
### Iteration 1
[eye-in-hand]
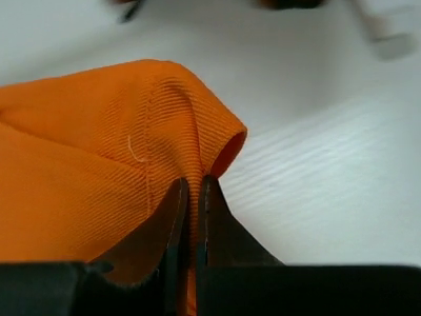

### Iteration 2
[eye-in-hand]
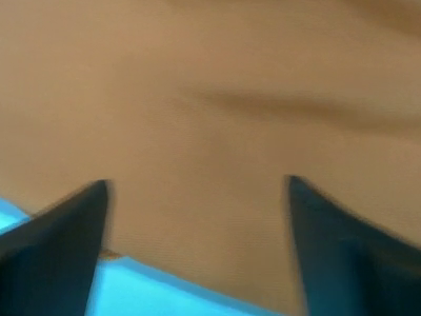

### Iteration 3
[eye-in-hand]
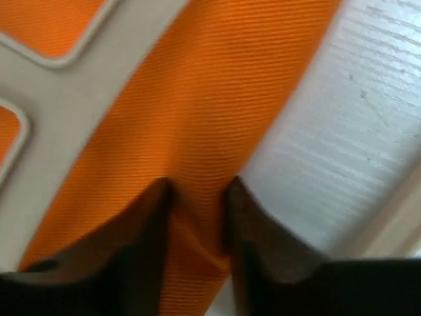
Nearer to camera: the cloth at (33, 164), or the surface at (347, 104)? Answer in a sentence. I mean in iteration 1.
Of the cloth at (33, 164) and the surface at (347, 104), the one in front from the camera's view is the cloth at (33, 164).
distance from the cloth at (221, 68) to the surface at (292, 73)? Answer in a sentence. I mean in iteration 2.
The distance of the cloth at (221, 68) from the surface at (292, 73) is about 1.8 inches.
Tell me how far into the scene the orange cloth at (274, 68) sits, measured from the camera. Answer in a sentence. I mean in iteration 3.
The camera is separated from the orange cloth at (274, 68) by 5.0 inches.
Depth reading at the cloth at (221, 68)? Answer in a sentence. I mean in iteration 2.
The cloth at (221, 68) appears at a camera distance of 10.5 inches.
